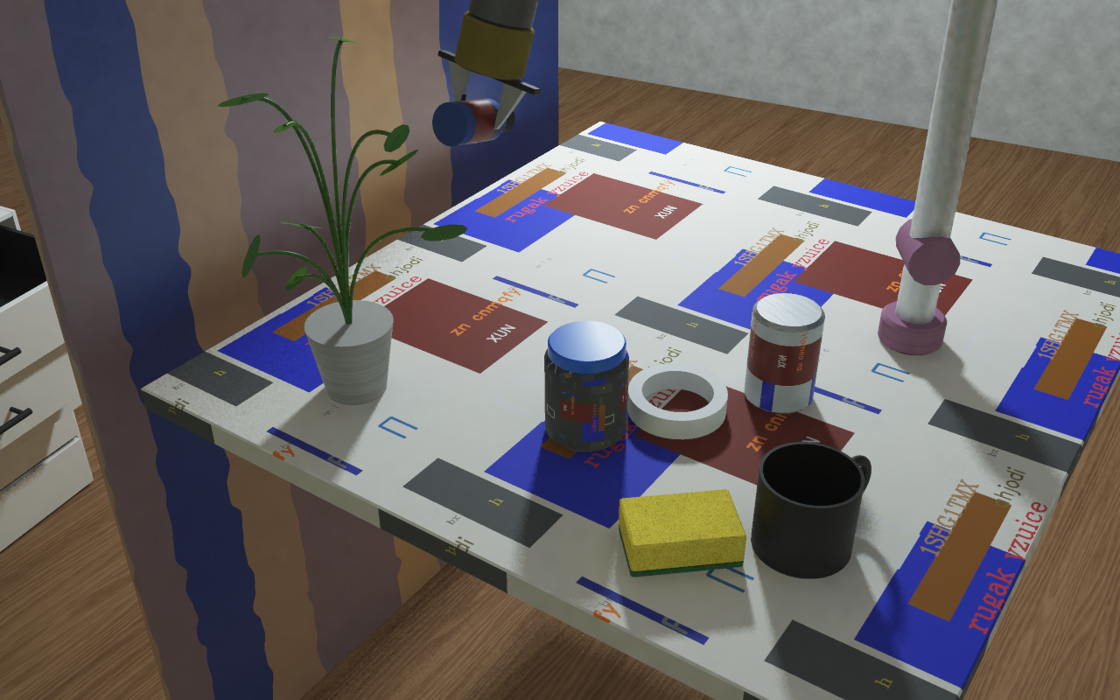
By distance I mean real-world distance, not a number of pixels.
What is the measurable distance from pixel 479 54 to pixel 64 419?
4.727 feet

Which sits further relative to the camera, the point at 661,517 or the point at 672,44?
the point at 672,44

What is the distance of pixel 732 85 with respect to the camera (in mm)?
4090

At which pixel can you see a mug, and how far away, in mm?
(803,527), 975 mm

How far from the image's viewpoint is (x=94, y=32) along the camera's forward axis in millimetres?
1174

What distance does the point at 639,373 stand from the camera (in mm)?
1233

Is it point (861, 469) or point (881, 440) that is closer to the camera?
point (861, 469)

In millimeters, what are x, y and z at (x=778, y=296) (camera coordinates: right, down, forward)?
(230, -57, 1201)

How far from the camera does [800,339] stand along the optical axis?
1.16 metres

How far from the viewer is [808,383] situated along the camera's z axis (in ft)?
3.92

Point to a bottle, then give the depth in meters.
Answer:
[468,122], 1.143 meters

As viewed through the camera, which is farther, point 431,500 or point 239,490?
point 239,490

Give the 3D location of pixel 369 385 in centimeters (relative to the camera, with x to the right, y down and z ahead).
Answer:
(-20.3, 3.8, 121.4)

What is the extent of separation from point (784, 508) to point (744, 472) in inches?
6.14

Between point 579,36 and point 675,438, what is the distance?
3.34m

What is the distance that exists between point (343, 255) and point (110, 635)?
1150 mm

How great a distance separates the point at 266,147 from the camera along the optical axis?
1420 millimetres

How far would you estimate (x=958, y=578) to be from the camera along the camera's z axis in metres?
1.01

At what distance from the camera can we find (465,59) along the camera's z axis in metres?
1.14
